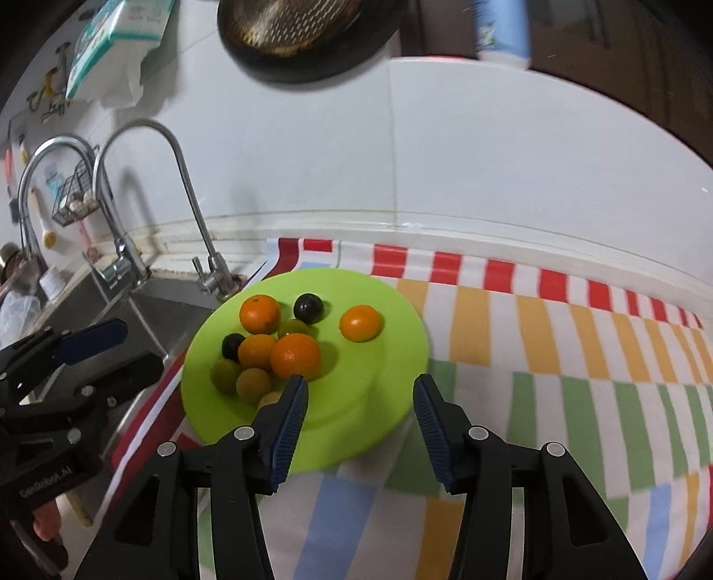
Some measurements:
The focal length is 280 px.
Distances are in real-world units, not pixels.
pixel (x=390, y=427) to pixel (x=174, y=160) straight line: 49.7 centimeters
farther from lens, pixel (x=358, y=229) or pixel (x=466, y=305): pixel (x=358, y=229)
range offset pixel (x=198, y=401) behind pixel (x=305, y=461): 3.7 centimeters
